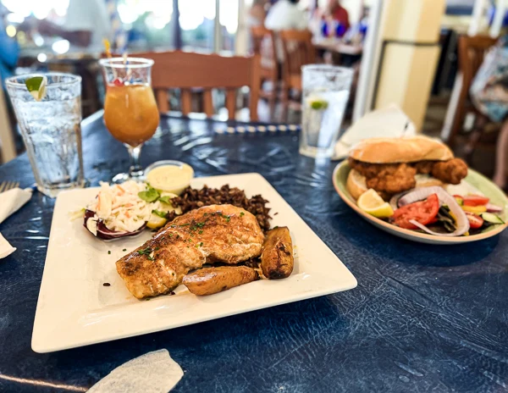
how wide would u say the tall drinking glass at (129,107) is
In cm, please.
6.6 cm
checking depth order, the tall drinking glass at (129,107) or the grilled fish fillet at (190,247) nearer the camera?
the grilled fish fillet
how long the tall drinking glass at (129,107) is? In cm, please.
15.5 cm
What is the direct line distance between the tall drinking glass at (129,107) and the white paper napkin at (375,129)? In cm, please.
37.7 cm
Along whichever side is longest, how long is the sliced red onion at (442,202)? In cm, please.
7.7 cm
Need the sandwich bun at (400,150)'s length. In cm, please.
12.8 cm
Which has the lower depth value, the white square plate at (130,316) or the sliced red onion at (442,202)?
the white square plate
